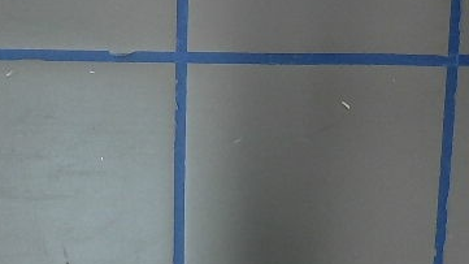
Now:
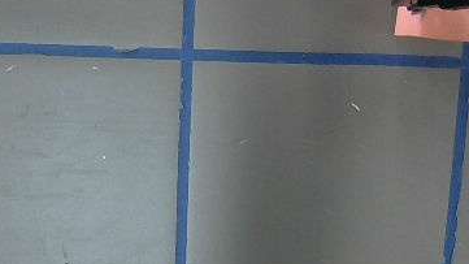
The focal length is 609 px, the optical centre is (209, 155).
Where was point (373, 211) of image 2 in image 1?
[365, 206]
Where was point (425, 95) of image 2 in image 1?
[413, 92]
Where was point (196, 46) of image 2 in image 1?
[190, 49]
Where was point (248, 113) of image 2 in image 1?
[242, 113]
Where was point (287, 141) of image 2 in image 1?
[280, 139]
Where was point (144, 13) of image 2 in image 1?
[139, 18]
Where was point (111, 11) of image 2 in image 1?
[106, 16]
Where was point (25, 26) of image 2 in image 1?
[23, 32]
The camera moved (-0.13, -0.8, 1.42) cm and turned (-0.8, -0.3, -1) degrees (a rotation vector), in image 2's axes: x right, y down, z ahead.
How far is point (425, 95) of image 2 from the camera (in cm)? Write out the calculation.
Match in image 1: (413, 92)
Lens distortion: small
Corrected for the turn = (413, 92) rotated by (0.8, 0.3, 1) degrees = (418, 87)
Disparity in y = 87 − 95 = -8 px, too small to triangulate
Depth ≈ 51.9 cm
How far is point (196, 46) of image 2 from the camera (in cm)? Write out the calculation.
Match in image 1: (190, 49)
Lens distortion: small
Corrected for the turn = (190, 49) rotated by (0.8, 0.3, 1) degrees = (195, 40)
Disparity in y = 40 − 46 = -6 px, too small to triangulate
Depth ≈ 51.6 cm
